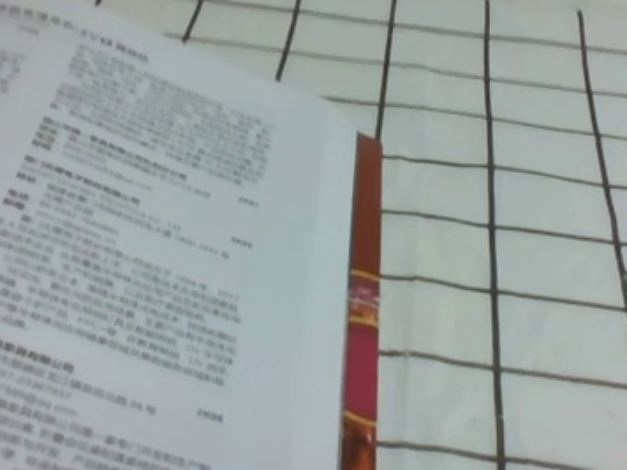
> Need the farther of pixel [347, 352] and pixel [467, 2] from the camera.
pixel [467, 2]
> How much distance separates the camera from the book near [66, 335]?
31.4 centimeters
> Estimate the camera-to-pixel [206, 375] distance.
31.4 centimeters
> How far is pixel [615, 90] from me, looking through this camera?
49.7 centimeters
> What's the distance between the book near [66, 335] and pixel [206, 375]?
4.3 centimeters
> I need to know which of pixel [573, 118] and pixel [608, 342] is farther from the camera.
pixel [573, 118]
